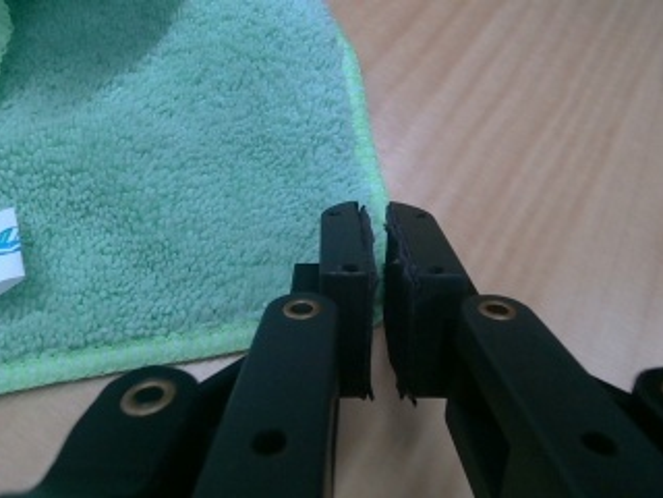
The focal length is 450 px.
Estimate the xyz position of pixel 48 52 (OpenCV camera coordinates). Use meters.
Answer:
(-0.074, -0.051, 0.119)

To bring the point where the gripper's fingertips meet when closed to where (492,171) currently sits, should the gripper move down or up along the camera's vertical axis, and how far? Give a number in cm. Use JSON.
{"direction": "up", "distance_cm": 1.8}

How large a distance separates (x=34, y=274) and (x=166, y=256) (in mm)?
26

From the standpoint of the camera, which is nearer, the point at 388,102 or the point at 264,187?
the point at 264,187

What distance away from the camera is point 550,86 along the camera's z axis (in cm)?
14.6

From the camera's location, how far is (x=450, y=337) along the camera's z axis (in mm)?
79

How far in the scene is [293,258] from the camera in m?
0.100

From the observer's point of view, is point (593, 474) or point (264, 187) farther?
point (264, 187)

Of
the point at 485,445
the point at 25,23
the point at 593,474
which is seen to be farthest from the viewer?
the point at 25,23

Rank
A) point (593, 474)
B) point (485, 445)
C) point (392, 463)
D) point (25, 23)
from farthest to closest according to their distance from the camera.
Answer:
point (25, 23) → point (392, 463) → point (485, 445) → point (593, 474)

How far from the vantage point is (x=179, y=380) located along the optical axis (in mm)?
62

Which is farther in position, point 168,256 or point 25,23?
point 25,23

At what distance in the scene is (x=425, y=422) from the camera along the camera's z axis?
100mm

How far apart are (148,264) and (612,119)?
5.74 inches

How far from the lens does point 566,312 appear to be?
11.4 cm

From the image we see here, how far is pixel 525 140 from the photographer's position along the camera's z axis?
0.446ft

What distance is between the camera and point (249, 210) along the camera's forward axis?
104 mm

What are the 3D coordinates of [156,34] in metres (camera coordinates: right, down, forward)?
(-0.049, -0.060, 0.126)

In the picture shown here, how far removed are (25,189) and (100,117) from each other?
24 mm

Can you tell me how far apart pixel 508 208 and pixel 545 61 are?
63mm

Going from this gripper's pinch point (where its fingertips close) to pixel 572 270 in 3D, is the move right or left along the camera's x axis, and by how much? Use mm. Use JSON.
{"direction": "right", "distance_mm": 57}

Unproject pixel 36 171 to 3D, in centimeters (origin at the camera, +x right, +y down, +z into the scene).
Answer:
(-6.7, -1.8, 10.3)

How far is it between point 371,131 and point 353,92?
0.039ft

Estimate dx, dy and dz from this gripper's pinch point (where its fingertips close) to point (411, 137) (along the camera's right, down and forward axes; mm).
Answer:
(16, -28, 25)

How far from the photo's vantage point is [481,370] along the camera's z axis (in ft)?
0.211

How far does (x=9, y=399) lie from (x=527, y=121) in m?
0.151

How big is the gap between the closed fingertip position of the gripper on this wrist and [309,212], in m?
0.014
